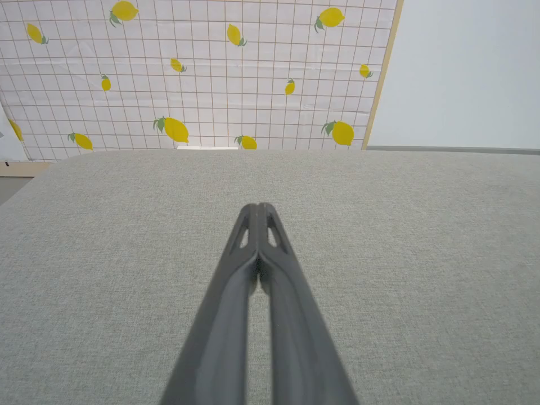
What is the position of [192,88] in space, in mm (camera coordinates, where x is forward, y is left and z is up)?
(815, 238, 349)

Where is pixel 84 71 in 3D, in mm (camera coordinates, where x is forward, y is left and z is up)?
(754, 548, 388)

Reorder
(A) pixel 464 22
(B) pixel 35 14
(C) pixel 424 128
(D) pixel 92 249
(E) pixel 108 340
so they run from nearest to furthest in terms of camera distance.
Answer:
(E) pixel 108 340 < (D) pixel 92 249 < (B) pixel 35 14 < (A) pixel 464 22 < (C) pixel 424 128

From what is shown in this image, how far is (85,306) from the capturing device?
0.685 ft

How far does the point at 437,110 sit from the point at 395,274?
3.534ft

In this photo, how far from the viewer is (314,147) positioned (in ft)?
3.14

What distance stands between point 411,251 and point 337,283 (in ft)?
0.29

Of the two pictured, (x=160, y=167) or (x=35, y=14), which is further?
(x=35, y=14)

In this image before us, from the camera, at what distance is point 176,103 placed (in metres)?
0.83

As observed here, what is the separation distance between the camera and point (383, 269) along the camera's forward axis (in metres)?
0.26

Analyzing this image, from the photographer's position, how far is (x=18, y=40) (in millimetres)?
685

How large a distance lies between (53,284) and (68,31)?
2.648ft

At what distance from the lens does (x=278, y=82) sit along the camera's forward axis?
0.83 meters

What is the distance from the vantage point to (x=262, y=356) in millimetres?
192

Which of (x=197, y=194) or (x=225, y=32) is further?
(x=225, y=32)

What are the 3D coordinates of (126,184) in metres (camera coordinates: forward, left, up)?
(0.347, 0.189, 0.024)

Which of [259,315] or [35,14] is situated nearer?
[259,315]

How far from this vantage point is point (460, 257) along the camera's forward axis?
0.28m

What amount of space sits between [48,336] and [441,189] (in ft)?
1.45

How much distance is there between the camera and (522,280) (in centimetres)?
26.2

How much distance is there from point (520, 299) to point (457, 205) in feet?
0.43

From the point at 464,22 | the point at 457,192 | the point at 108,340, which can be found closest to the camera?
the point at 108,340

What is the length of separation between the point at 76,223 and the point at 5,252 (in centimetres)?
6.9
